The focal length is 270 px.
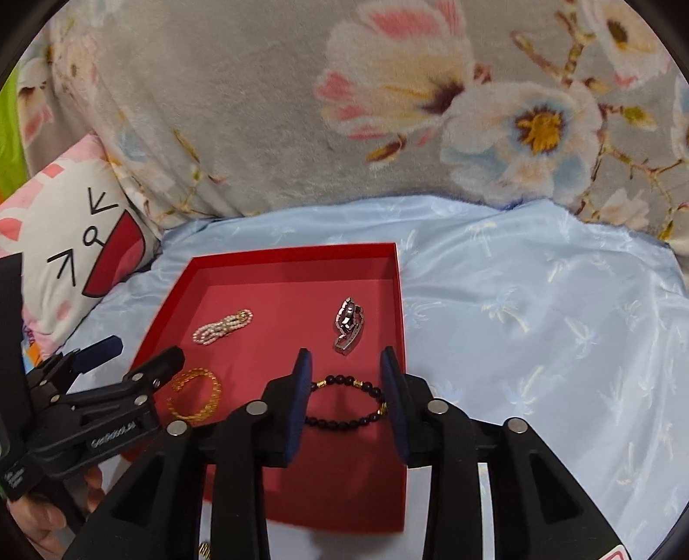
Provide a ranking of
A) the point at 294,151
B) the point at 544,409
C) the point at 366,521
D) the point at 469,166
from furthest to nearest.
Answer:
the point at 294,151 > the point at 469,166 > the point at 544,409 > the point at 366,521

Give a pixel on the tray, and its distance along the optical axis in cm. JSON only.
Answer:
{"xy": [297, 253], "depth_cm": 27.8}

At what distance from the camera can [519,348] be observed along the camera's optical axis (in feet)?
0.66

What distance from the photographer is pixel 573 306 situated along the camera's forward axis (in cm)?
20.4

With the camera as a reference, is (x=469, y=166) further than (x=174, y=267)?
No

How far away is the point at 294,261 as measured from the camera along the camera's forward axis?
28.6 centimetres

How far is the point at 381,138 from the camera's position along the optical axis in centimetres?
29.1

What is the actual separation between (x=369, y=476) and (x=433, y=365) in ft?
0.35

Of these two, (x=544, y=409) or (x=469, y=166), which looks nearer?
(x=544, y=409)

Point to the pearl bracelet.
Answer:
[223, 327]

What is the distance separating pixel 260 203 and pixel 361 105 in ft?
0.73

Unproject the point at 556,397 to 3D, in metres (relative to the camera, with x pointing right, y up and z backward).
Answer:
(0.179, -0.096, -0.157)

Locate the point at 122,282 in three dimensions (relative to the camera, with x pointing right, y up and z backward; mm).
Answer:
(-442, 0, -401)

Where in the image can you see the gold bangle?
(194, 393)

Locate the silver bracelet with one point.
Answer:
[350, 325]

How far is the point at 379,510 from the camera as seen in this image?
0.432ft

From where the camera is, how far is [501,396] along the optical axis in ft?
0.58

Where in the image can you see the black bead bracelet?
[344,403]

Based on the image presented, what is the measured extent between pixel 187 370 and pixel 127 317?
0.600ft

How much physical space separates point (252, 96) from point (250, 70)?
1.47 inches

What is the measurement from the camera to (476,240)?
0.880ft

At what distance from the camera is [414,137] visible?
280 mm
